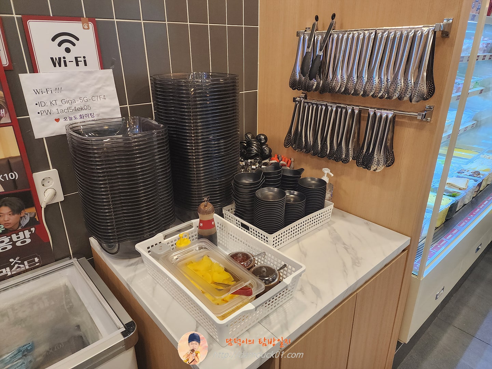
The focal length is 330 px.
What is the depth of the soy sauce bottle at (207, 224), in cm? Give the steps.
Opposite edges: (208, 197), (210, 241)
Physical size ≈ 16.4 cm
Size in the image = √((210 - 208)² + (241 - 197)²) = 44 px
Distance = focal length · physical size / size in the image = 330 · 16.4 / 44 = 123.0 cm
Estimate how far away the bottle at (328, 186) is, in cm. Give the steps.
Opposite edges: (327, 167), (327, 200)
Physical size ≈ 14.7 cm
Size in the image = 200 - 167 = 33 px
Distance = focal length · physical size / size in the image = 330 · 14.7 / 33 = 147.0 cm
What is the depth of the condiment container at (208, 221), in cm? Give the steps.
Opposite edges: (208, 196), (211, 242)
Physical size ≈ 16.8 cm
Size in the image = √((211 - 208)² + (242 - 196)²) = 46 px
Distance = focal length · physical size / size in the image = 330 · 16.8 / 46 = 120.5 cm
